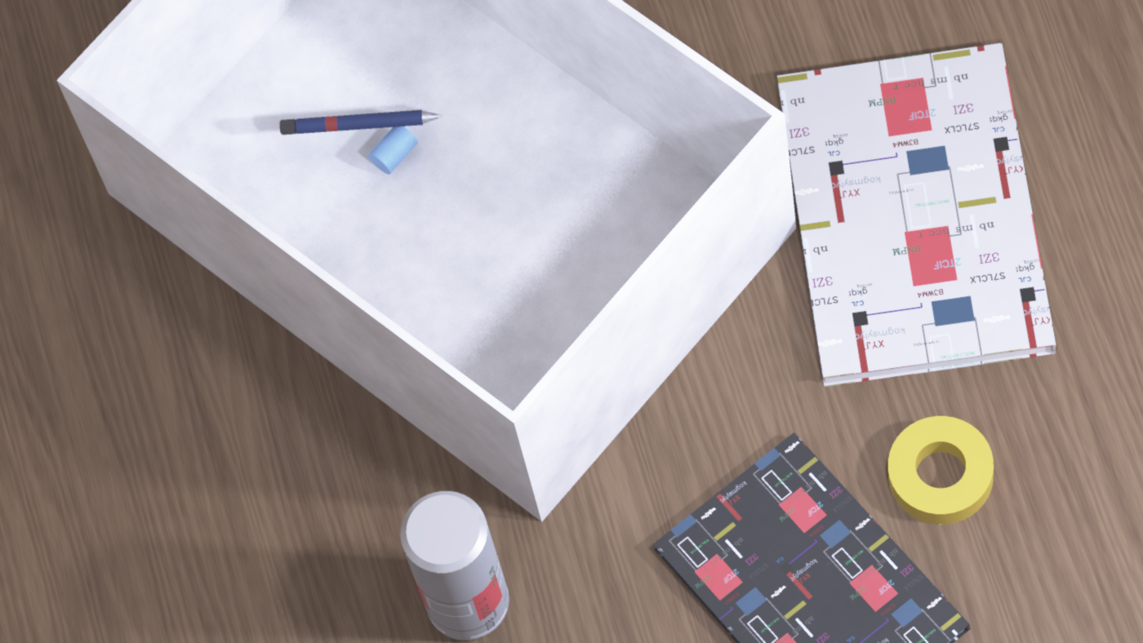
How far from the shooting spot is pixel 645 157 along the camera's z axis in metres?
2.75

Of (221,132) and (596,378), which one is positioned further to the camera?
(221,132)

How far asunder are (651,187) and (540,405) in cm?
27.0

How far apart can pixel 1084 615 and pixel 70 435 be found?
0.67 m

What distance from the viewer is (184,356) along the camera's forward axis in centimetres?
273.0

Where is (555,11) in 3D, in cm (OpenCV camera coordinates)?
(-1.0, -20.1, 270.0)

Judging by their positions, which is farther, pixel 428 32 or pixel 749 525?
pixel 428 32

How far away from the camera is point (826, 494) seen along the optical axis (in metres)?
2.64

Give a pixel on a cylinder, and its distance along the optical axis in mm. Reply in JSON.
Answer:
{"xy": [393, 148], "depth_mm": 2751}

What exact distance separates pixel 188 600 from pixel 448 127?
1.202 ft

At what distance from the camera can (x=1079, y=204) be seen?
8.904 feet

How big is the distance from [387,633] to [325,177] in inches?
12.76

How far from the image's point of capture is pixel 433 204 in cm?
275.3

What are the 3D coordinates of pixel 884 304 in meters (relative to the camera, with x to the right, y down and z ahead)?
(0.202, -0.011, 2.682)

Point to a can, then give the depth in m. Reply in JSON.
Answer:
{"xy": [455, 565], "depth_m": 2.513}

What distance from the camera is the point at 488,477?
2667mm

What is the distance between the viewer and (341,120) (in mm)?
2751

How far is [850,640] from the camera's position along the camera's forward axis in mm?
2600
